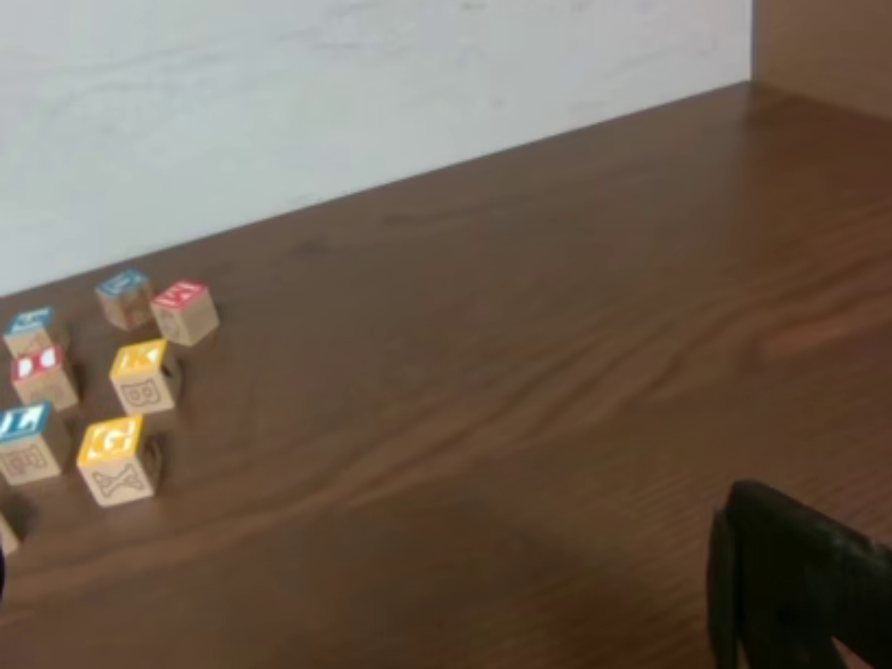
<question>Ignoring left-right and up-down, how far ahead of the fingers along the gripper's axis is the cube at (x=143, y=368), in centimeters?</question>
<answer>27.8 cm</answer>
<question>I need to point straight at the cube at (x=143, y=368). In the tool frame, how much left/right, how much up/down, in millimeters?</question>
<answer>115 mm left, then 131 mm down</answer>
